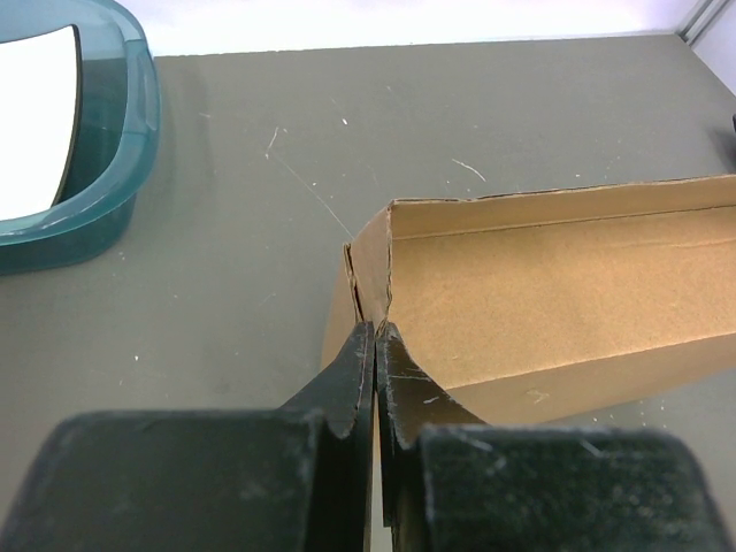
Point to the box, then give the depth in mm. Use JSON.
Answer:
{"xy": [541, 299], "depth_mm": 172}

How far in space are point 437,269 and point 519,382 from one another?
0.051 metres

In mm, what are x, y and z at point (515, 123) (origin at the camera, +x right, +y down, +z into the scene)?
(159, -171, 500)

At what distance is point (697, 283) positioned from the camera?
0.187 metres

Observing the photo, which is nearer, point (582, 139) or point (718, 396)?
point (718, 396)

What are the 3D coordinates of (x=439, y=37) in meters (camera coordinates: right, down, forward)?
(0.083, -0.302, 0.563)

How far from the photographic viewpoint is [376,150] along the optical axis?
0.445 m

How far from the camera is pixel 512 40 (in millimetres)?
584

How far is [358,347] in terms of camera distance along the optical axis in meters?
0.119

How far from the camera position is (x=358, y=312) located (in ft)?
0.507

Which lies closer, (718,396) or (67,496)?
(67,496)

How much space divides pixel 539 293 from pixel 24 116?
1.281 feet

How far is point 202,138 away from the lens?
41.7cm

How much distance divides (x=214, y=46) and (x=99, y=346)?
1.128 ft

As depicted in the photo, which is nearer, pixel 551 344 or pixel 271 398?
pixel 551 344

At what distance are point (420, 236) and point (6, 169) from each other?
1.028ft

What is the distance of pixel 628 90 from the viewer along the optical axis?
568 millimetres

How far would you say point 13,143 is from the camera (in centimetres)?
32.5
